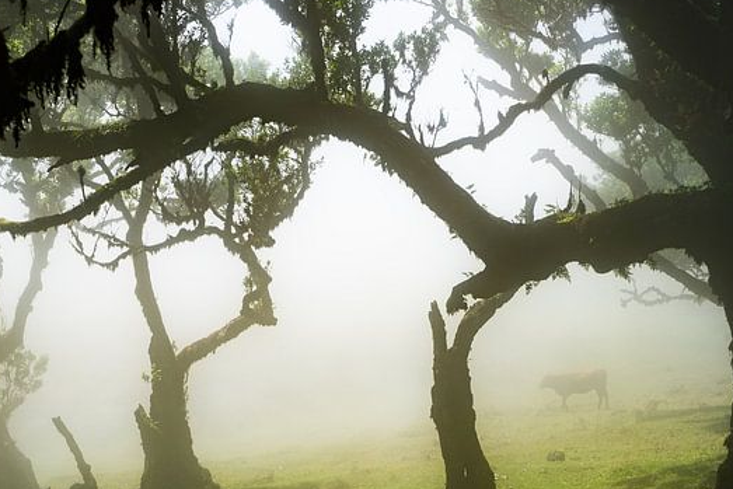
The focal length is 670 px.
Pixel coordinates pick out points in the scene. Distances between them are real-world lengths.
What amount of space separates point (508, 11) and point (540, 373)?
4672 centimetres

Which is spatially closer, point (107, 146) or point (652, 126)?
point (107, 146)

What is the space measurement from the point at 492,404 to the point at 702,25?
42710 millimetres

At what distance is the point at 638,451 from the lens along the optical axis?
934 inches

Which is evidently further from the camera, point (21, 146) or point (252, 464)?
point (252, 464)

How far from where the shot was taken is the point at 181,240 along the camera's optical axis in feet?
66.8

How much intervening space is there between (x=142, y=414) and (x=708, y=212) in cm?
1897

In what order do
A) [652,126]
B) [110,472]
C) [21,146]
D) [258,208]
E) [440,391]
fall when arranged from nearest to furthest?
[21,146]
[440,391]
[258,208]
[652,126]
[110,472]

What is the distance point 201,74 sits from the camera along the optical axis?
18.7m

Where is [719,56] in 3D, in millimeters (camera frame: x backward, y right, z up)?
(-13832, 6897, 3695)

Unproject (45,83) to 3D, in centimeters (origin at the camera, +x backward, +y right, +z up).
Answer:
(-636, -318, 159)

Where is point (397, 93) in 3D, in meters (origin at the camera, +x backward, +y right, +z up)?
(-16.34, 0.71, 3.67)

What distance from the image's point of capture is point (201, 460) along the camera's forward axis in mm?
40819

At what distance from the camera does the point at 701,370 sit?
56157 millimetres

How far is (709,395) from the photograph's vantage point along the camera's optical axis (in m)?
41.3

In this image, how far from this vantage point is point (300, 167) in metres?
24.4

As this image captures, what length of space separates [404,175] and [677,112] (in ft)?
25.2

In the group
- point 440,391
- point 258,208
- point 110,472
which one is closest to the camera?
point 440,391

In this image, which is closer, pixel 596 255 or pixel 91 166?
pixel 596 255

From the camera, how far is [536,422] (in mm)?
37581

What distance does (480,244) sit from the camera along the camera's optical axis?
1395 cm

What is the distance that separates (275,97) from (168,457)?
15015 millimetres

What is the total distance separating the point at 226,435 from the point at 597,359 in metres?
37.8
